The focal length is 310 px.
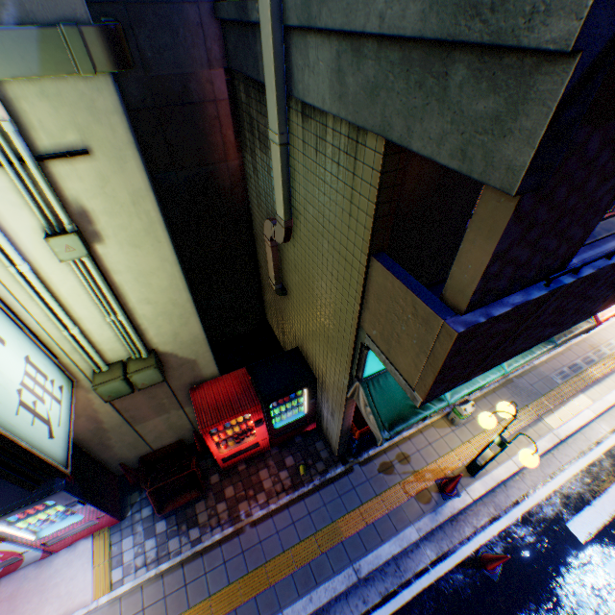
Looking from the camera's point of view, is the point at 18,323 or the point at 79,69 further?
the point at 18,323

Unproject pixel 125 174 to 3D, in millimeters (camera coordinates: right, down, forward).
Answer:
(-1928, -1409, 3256)

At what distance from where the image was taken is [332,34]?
2482 mm

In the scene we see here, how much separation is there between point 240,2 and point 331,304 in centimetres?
384

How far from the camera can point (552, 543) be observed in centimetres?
593

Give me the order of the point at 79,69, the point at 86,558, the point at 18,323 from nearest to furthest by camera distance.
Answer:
1. the point at 79,69
2. the point at 18,323
3. the point at 86,558

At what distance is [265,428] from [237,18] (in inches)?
259

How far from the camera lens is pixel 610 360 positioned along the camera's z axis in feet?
28.5

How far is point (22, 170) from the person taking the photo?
9.27 feet

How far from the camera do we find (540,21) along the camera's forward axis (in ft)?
4.00

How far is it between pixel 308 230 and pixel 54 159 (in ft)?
9.15

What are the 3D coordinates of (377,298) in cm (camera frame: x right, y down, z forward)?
(75, -10, 329)

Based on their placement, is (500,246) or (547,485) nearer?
(500,246)

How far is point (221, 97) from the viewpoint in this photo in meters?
5.34

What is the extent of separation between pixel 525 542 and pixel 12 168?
376 inches

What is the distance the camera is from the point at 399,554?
5.81 metres

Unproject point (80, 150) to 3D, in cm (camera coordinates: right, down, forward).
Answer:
(-220, -152, 297)

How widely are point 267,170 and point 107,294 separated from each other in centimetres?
303

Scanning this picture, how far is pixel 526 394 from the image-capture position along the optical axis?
26.1ft

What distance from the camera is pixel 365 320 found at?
12.1 feet

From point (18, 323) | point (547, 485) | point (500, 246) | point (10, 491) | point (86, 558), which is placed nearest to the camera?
point (500, 246)

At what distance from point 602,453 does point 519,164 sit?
9.02m

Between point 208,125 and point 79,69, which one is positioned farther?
point 208,125
